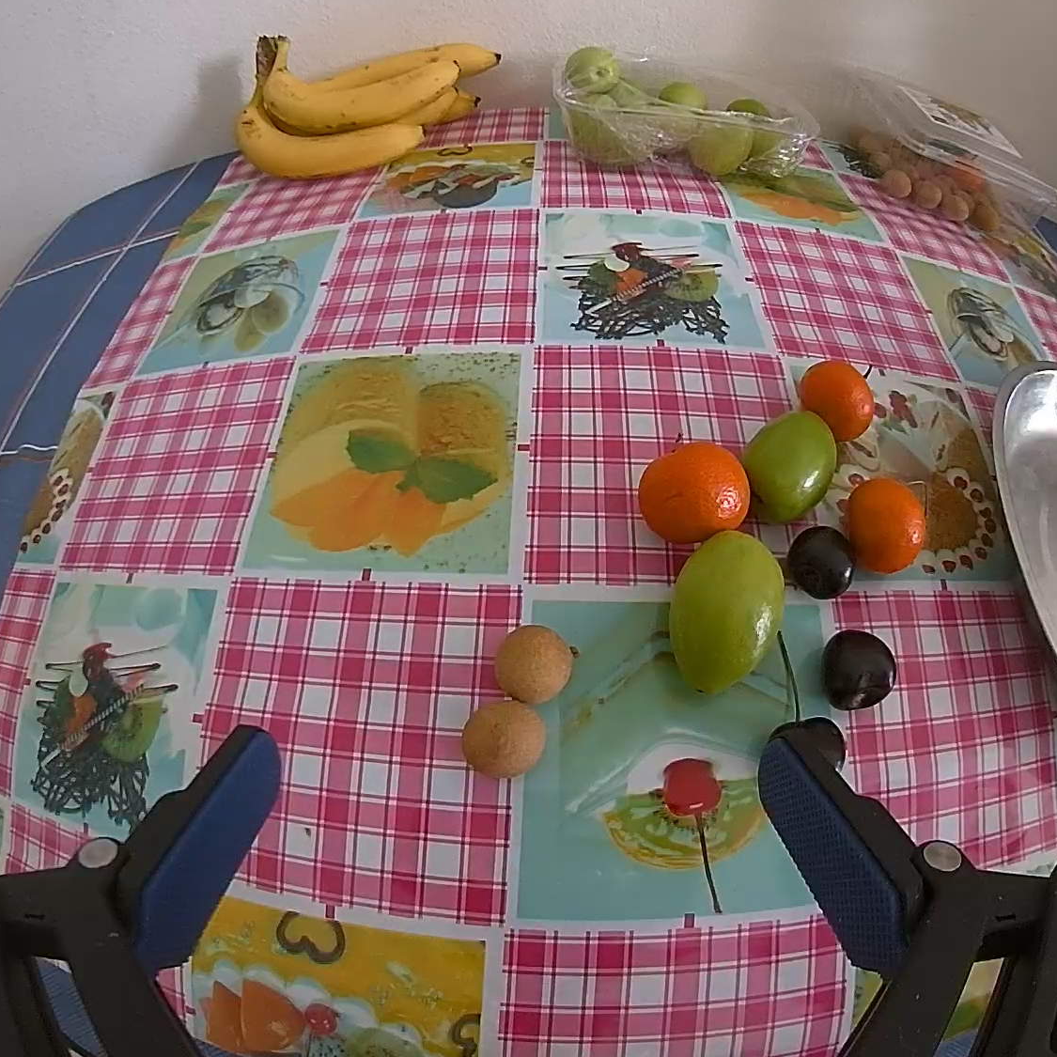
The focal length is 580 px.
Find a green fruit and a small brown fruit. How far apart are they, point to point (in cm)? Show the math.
Green fruit: at (726, 597), depth ≈ 17.2 cm
Small brown fruit: at (502, 732), depth ≈ 17.2 cm
Difference across the image ≈ 8.1 cm
Depth difference = 17.2 - 17.2 = 0.0 cm
Total distance = √(difference across the image² + depth difference²) = √(8.1² + 0.0²) = 8.1 cm
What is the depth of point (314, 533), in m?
0.229
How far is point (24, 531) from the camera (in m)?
0.245
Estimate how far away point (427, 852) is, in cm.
17.4
